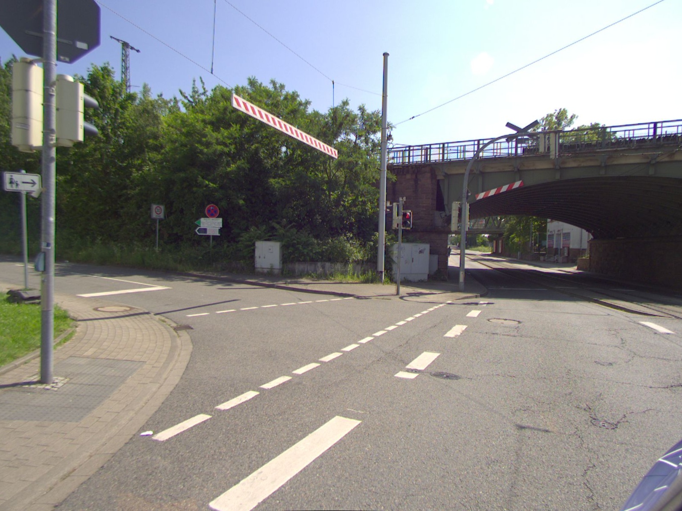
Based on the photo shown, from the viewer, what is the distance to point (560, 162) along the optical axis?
1891 centimetres

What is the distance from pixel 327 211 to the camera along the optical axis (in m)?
19.8

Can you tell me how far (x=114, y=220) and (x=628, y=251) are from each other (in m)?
34.7

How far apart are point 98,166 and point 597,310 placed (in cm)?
2349

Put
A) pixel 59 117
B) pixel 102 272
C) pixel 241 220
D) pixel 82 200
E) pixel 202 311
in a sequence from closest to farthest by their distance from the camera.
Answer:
1. pixel 59 117
2. pixel 202 311
3. pixel 102 272
4. pixel 241 220
5. pixel 82 200

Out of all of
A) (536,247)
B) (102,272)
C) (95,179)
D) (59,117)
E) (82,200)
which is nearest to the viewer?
(59,117)

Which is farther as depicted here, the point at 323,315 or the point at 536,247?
the point at 536,247

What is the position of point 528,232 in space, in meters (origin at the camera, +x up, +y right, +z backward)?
(3.36, 28.36, -64.58)

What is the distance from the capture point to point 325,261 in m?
18.3

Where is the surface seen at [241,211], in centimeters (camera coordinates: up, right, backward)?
(204, -479, -2025)

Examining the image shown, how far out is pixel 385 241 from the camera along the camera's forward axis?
1963 centimetres

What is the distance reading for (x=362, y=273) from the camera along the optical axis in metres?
18.7

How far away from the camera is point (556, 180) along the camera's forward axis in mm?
21093

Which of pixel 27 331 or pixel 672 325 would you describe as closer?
pixel 27 331

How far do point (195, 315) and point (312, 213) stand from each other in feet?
38.6

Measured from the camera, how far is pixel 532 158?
19560 millimetres

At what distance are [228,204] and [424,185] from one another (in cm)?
1001

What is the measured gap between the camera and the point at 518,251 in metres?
73.5

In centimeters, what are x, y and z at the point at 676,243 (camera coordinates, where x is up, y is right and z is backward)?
(68, 1958, -2512)

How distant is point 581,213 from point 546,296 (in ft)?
68.9

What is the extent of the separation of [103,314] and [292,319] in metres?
3.55

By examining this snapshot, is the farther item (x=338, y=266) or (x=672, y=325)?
(x=338, y=266)

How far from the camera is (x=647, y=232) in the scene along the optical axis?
29.1 metres
